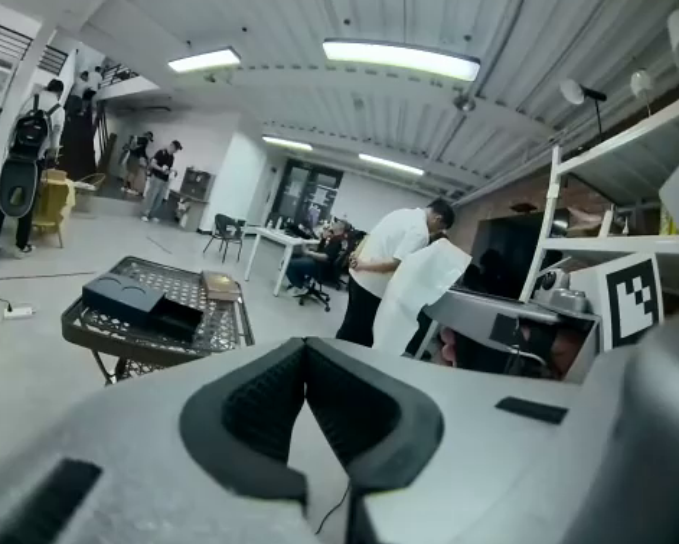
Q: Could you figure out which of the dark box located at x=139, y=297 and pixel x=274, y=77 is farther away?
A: pixel x=274, y=77
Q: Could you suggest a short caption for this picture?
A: People in a busy workshop
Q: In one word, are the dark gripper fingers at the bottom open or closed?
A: Closed
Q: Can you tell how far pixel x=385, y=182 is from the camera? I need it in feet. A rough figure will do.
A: 16 ft
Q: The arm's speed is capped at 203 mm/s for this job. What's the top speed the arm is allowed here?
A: 203 mm/s
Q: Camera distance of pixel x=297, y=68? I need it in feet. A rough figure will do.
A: 7 ft
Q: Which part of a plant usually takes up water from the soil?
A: The roots
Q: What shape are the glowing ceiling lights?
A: Long rectangles
